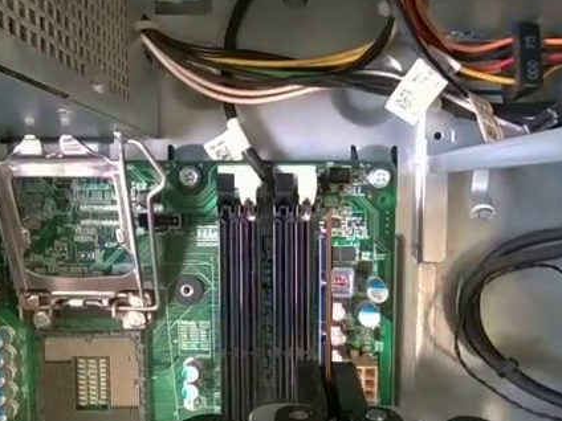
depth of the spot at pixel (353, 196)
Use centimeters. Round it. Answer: 20 cm
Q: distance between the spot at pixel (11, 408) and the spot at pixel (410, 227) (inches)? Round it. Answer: 7 in
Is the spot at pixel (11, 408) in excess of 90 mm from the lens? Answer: yes
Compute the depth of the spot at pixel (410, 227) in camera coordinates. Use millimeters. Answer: 209 mm
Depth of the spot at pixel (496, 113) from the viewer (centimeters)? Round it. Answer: 18 cm
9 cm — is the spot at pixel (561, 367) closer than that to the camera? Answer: no
